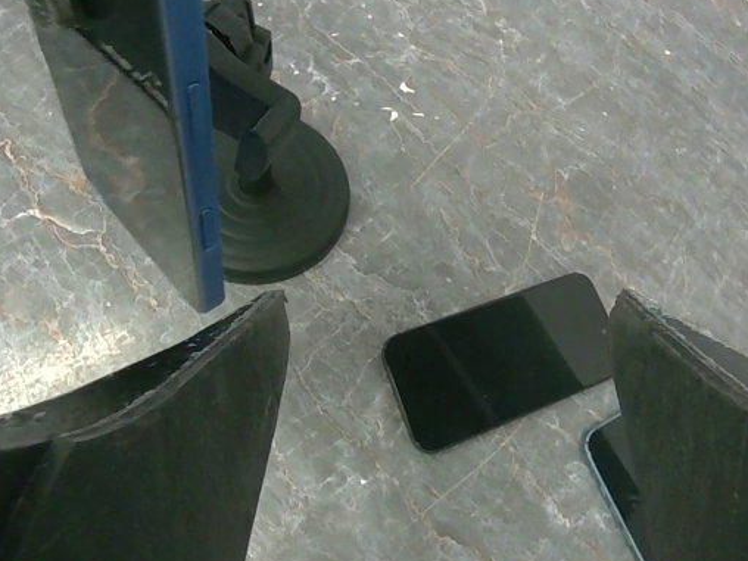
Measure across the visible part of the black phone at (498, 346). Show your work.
Actual size ≈ 7.1 cm
Opposite edges: (483, 304), (524, 416)
Apparent size = sqrt((524 - 483)^2 + (416 - 304)^2) = 119 px
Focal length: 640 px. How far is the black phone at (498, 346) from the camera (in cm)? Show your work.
Distance = focal length * actual size / apparent size = 640 * 7.1 / 119 = 38.2 cm
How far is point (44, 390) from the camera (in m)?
0.325
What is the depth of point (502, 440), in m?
0.375
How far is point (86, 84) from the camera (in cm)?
15.5
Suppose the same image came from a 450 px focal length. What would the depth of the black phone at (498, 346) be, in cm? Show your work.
Distance = focal length * actual size / apparent size = 450 * 7.1 / 119 = 26.8 cm
